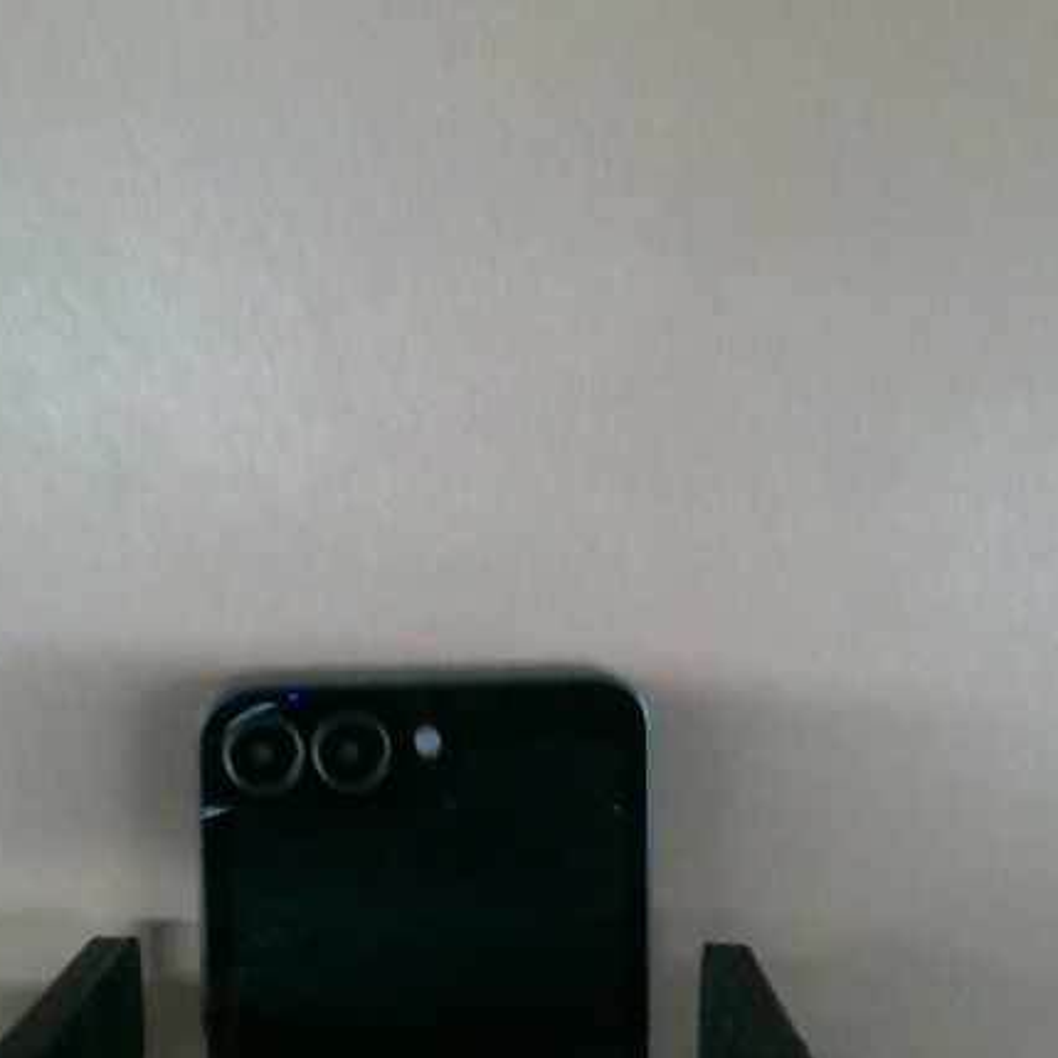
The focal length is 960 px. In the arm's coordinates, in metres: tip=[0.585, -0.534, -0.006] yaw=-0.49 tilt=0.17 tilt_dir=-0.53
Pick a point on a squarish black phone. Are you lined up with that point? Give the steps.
Squarish black phone: pixel (425, 940)
Where the gripper would land: (423, 964)
Error right in the image: about -0.001 m
Error up in the image: about 0.012 m
Image right, in the arm's axes = (cos(yaw), sin(yaw)) = (cos(-0.49), sin(-0.49)) = (0.882, -0.471)
Image up, in the arm's axes = (-sin(yaw), cos(yaw)) = (0.471, 0.882)
Move = error right * image right + error up * image up = -0.001 * (0.882, -0.471) + 0.012 * (0.471, 0.882) = (0.005, 0.011) m
New position = tip + move = (0.585, -0.534) + (0.005, 0.011) = (0.590, -0.523) m
Length of the move = sqrt(0.005^2 + 0.011^2) = 0.012 m
Lined up (within 0.02 m)? 0.012 < 0.02, so yes
